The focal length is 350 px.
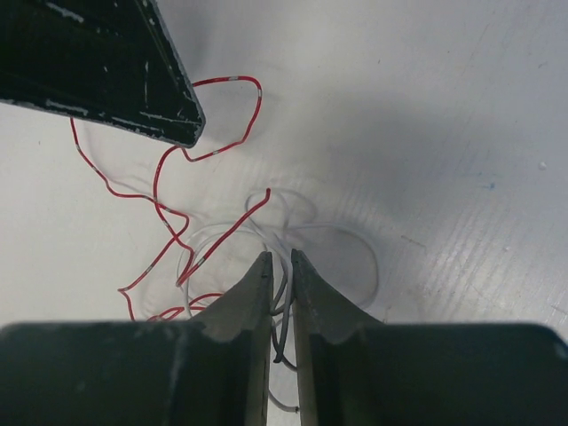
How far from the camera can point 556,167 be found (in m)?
0.129

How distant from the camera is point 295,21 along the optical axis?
159 mm

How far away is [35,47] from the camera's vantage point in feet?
0.270

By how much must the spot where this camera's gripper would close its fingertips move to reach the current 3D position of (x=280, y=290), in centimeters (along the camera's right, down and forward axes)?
(-0.1, 1.5, 0.5)

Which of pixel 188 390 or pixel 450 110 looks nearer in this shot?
pixel 188 390

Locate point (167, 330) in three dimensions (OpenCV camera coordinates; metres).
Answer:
(-0.012, 0.011, 0.034)

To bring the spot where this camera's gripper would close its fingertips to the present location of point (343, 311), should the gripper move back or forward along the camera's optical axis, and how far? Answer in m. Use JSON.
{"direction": "back", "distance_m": 0.066}

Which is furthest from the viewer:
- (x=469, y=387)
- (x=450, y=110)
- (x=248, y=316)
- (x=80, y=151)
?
(x=80, y=151)

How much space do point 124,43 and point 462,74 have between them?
0.124 meters

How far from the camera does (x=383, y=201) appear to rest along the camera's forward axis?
148mm

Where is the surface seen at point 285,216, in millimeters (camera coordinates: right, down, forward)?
(0, -1, 161)

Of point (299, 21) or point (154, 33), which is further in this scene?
point (299, 21)

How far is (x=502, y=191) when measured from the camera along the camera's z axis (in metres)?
0.135

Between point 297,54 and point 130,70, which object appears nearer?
point 130,70

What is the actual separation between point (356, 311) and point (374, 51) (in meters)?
0.117

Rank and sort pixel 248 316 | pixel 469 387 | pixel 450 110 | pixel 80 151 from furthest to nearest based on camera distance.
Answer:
pixel 80 151
pixel 450 110
pixel 248 316
pixel 469 387

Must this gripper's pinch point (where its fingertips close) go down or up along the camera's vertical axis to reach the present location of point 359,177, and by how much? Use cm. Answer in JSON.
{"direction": "up", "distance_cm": 3.5}

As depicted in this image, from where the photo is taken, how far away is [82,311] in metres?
0.198

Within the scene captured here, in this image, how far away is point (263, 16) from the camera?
164 millimetres

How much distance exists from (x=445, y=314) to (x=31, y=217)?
23.4cm

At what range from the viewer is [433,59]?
142mm

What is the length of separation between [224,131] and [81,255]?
11.2 cm

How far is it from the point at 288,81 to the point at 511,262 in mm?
121

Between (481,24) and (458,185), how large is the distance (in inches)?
2.54

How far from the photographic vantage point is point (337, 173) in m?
0.154

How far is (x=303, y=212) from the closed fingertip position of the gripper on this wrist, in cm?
2.4

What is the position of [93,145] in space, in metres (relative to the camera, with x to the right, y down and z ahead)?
(-0.108, -0.041, 0.195)
